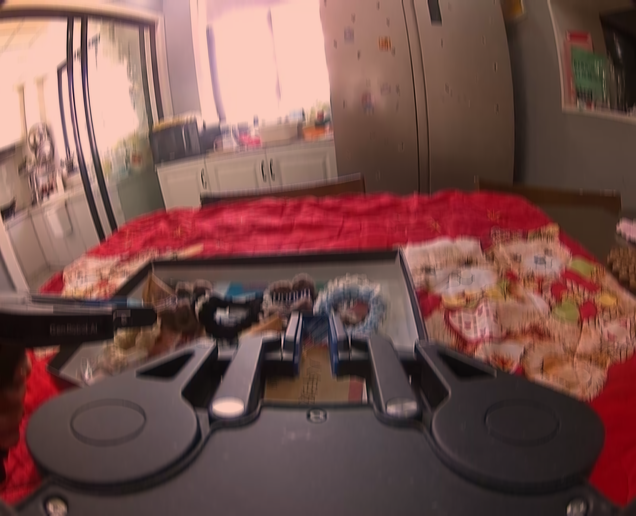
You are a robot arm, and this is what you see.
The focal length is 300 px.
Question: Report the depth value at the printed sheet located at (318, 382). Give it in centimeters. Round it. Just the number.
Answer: 20

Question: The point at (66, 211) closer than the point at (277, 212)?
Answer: No.

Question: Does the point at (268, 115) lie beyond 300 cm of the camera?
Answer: No.

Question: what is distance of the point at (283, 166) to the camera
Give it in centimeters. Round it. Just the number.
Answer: 178

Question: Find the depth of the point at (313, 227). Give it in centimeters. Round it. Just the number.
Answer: 48

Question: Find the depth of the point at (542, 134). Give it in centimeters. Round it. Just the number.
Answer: 97

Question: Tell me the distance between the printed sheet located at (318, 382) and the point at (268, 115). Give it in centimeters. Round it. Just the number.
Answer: 218

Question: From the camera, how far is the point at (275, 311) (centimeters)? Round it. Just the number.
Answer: 24

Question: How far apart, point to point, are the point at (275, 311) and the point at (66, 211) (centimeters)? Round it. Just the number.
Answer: 297

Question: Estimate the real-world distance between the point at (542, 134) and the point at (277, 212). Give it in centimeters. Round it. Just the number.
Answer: 125

